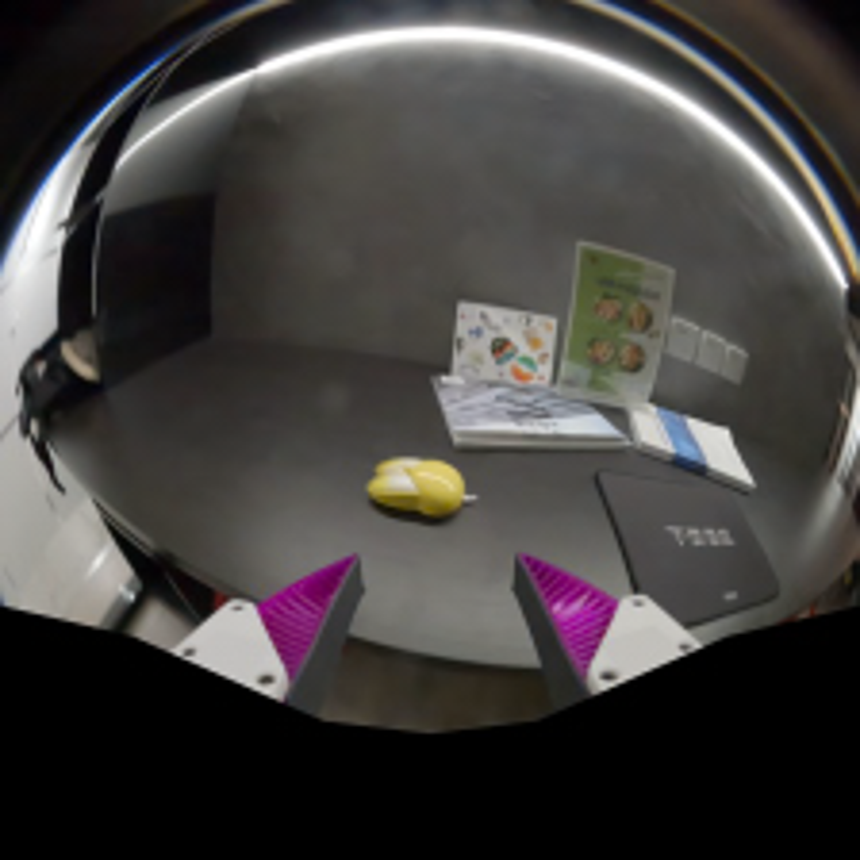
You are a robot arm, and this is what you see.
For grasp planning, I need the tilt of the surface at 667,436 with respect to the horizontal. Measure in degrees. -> 2°.
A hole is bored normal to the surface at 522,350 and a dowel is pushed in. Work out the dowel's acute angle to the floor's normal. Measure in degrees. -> 73°.
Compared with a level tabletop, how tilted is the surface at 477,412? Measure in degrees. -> 1°.
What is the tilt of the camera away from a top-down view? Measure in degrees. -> 60°.
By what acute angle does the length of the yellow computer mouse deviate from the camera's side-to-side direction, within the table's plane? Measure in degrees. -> 8°.
